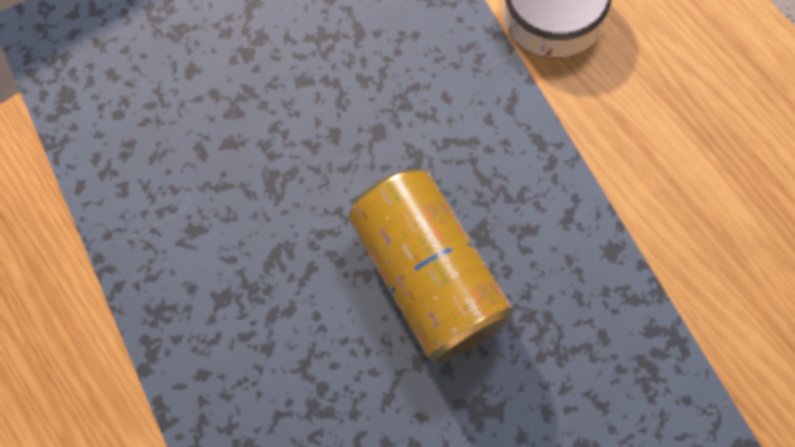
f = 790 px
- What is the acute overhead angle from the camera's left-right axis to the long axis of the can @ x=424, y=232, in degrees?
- 61 degrees
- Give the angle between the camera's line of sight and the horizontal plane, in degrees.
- 71 degrees
